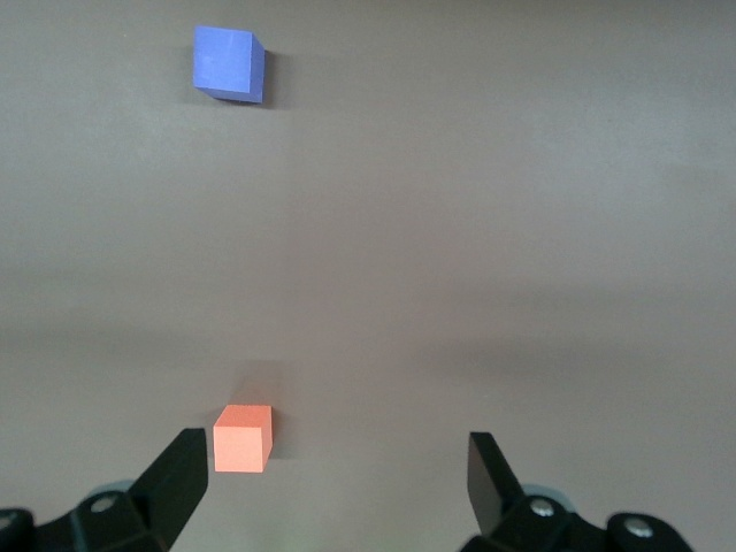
What three-part shift, in the hand's frame, reaches the blue block at (228, 54)? In inches, please. A rough figure will do. Number only. Positive means right and down and forward.
[-5, -10, +13]
In this image, how far are the gripper's fingertips from the orange block at (244, 437)? In inches, please. A rough figure will do. Number only.
17
